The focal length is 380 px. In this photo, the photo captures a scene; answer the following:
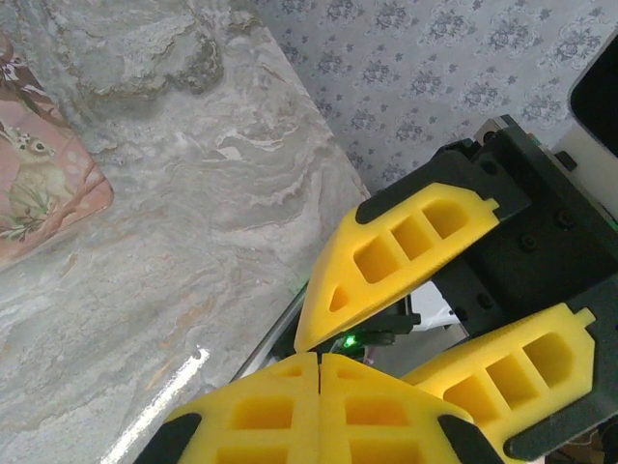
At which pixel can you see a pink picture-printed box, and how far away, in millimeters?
(29, 184), 258 millimeters

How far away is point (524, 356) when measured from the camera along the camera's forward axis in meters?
0.095

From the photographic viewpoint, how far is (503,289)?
0.136 metres

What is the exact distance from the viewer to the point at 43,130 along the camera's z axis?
272 mm

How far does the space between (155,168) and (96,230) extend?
0.097 metres

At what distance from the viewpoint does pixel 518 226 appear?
4.92 inches

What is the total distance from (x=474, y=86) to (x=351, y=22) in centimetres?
22.2

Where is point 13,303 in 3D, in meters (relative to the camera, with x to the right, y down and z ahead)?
(-0.242, 0.057, 0.301)

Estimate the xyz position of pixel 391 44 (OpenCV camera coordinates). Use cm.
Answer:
(12.5, -30.1, 60.4)

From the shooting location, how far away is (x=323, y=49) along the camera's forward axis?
2.166 feet

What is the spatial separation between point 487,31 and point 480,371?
0.582 meters

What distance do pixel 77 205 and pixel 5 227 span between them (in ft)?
0.150

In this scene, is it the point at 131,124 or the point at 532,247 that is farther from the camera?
the point at 131,124

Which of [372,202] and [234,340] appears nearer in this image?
[372,202]

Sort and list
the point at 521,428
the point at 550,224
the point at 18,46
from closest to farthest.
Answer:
the point at 521,428 → the point at 550,224 → the point at 18,46

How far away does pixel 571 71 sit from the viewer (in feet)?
1.682

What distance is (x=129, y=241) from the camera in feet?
1.241

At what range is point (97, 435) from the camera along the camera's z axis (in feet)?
1.040
